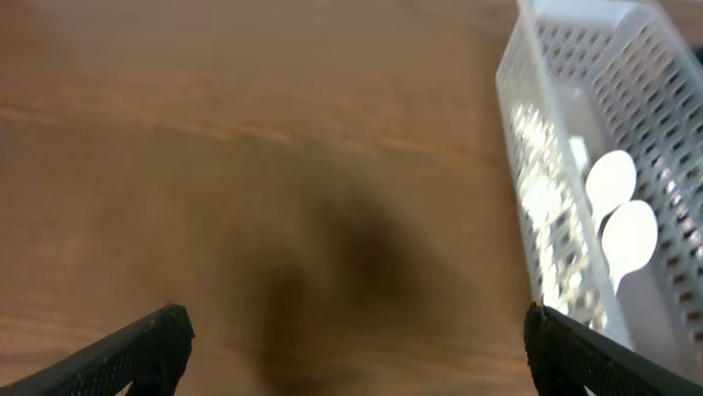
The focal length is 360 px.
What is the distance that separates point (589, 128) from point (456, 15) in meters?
0.213

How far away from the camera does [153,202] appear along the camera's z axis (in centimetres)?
27.9

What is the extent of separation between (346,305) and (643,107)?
310 mm

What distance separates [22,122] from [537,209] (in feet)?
1.436

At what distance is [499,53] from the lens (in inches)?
16.32

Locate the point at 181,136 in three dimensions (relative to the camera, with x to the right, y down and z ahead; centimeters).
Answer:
(-15.3, -5.5, 31.5)

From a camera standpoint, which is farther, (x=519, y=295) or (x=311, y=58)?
(x=311, y=58)

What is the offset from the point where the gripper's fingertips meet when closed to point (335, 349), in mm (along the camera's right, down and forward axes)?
(-11, 65, 139)

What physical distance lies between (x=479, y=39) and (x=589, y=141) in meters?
0.176

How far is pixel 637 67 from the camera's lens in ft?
1.059

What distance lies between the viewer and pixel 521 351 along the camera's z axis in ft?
0.796

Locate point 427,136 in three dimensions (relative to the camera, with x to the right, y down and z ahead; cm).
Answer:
(7.0, -5.8, 33.7)

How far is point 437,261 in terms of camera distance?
10.73 inches

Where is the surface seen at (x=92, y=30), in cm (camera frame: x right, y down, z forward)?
(-28.2, -18.2, 38.1)

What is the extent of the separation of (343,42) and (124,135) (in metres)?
0.243

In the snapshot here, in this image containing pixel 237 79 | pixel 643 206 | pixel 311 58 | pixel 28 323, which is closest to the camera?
pixel 28 323

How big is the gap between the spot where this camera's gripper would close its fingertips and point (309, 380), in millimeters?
154

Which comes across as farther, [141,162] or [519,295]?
[141,162]

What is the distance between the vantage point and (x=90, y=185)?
0.927 ft

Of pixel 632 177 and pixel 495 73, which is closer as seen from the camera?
pixel 632 177

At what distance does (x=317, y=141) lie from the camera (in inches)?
12.77

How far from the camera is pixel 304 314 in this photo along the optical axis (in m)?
0.244

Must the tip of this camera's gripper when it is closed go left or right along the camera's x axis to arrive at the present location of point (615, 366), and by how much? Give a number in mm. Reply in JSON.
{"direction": "right", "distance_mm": 48}

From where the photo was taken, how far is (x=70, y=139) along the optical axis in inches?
12.00

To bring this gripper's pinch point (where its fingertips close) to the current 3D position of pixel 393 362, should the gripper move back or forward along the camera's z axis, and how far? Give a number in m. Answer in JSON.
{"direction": "forward", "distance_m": 0.138}

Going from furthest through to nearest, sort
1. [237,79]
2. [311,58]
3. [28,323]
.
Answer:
[311,58], [237,79], [28,323]

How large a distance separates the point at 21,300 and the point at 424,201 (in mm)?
294
